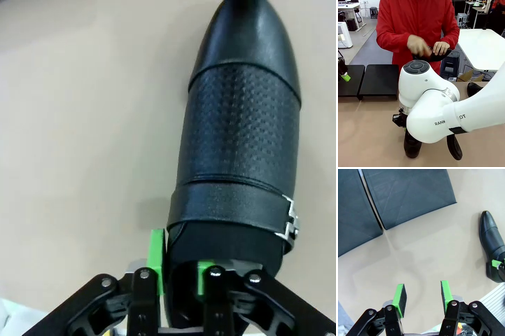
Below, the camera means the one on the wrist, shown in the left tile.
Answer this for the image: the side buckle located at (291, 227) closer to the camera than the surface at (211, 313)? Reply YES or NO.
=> NO
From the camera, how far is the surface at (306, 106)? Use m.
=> 0.18 metres
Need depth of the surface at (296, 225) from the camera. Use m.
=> 0.13 metres
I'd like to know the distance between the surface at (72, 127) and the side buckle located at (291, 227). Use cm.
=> 19 centimetres
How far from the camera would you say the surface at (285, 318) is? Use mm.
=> 75 millimetres
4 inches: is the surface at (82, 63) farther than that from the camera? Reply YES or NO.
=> YES
